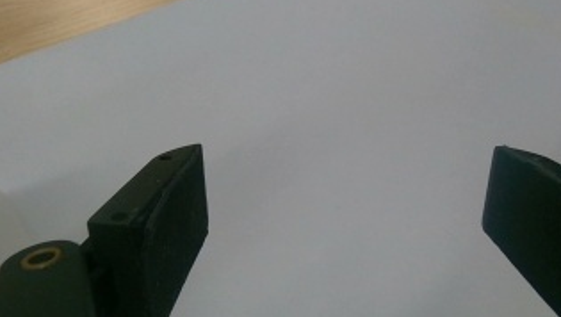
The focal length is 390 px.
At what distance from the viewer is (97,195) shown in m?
0.236

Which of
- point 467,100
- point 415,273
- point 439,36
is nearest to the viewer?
point 415,273

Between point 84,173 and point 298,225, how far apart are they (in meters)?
0.134

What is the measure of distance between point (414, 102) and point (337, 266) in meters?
0.150

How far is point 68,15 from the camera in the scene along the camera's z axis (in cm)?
32.6

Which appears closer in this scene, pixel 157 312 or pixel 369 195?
pixel 157 312

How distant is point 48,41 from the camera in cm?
31.1

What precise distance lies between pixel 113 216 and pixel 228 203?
175 millimetres

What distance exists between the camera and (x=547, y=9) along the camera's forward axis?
0.390m

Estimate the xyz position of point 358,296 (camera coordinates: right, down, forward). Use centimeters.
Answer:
(4.7, 8.2, 22.5)

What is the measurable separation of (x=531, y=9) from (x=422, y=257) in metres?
0.313

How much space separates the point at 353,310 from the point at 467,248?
0.091 metres

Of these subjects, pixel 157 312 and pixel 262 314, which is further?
pixel 262 314

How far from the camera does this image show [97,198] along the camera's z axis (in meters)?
0.235

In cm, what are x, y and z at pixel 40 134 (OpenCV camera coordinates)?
(-15.0, -1.5, 25.1)

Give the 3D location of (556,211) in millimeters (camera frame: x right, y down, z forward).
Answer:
(56, 11, 74)

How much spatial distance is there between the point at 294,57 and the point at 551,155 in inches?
8.74

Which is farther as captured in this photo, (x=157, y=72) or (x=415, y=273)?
(x=157, y=72)

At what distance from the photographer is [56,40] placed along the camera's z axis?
313 millimetres

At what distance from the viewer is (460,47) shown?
343mm

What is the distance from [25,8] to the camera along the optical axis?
324mm

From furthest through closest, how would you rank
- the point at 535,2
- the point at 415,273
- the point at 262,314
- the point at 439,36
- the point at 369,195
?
the point at 535,2
the point at 439,36
the point at 369,195
the point at 415,273
the point at 262,314

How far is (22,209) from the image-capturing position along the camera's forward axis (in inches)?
8.96
